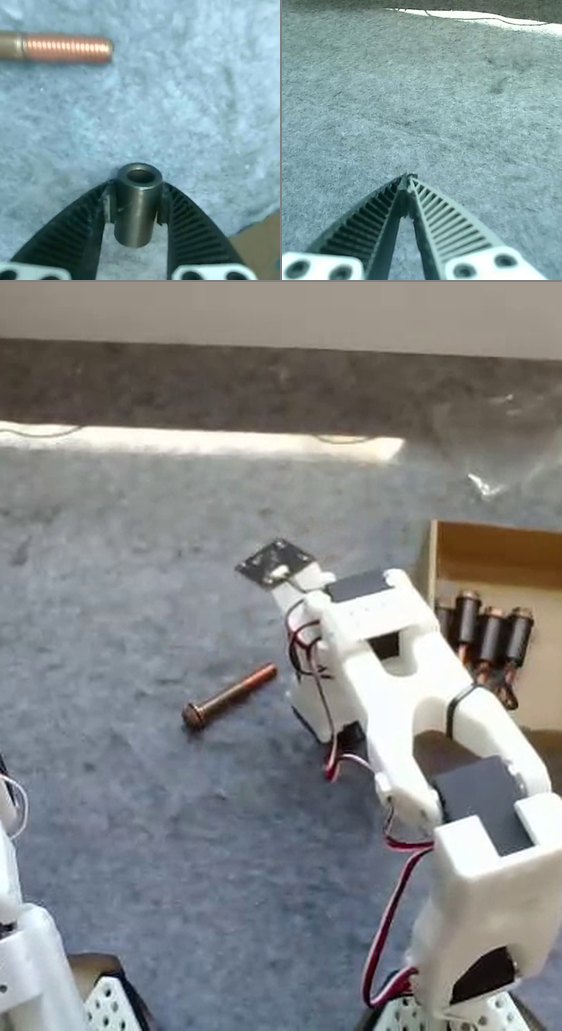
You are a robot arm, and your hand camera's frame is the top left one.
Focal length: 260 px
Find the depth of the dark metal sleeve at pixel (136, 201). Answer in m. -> In camera coordinates, the dark metal sleeve at pixel (136, 201) has a depth of 0.103 m.
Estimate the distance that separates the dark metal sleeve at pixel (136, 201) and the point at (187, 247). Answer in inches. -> Measured point to point, the dark metal sleeve at pixel (136, 201) and the point at (187, 247) are 1.0 in apart.
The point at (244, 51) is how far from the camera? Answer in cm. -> The depth of the point at (244, 51) is 8.8 cm.
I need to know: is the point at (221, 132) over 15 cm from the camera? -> No.
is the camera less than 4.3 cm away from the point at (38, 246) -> No.
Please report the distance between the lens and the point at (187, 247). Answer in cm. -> The range from the camera to the point at (187, 247) is 8.7 cm.
